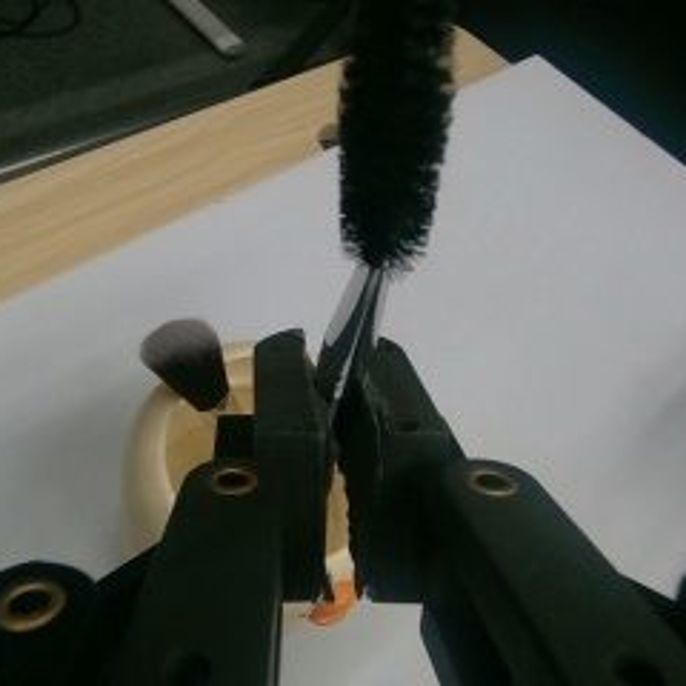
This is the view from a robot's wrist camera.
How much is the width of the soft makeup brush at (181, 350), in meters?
0.022 meters
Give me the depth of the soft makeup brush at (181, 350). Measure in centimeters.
20.1 centimeters
